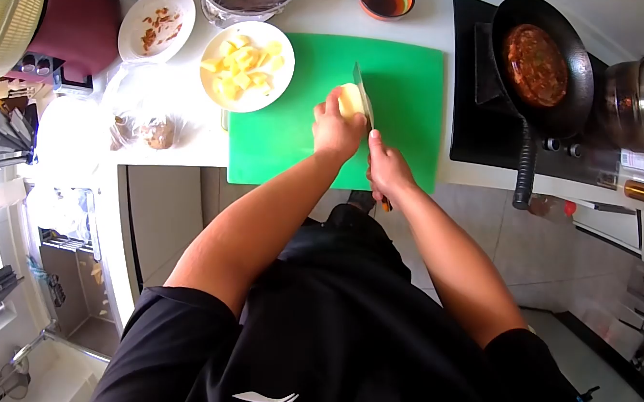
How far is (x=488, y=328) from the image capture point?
306mm

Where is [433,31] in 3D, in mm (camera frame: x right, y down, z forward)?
(260, -399, 574)

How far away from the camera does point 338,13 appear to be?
558 millimetres

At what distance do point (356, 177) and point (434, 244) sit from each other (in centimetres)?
27.3

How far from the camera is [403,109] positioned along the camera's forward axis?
0.57 m

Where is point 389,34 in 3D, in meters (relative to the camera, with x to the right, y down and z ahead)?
(0.147, -0.367, 0.563)

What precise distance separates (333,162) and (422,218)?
167 mm

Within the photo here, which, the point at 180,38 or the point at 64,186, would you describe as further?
the point at 64,186

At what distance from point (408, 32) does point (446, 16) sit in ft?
0.42

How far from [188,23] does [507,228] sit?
171.9 centimetres

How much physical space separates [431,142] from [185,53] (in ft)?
1.99

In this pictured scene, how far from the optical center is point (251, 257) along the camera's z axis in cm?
34.6

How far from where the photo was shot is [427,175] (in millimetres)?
606

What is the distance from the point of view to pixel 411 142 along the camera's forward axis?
1.899 feet

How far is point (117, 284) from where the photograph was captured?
69.3cm

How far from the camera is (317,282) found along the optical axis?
0.34 meters

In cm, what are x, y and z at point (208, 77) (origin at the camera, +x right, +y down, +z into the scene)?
(-24.3, -26.5, 56.0)

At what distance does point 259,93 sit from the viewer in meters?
0.57

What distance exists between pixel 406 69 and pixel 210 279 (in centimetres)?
54.9
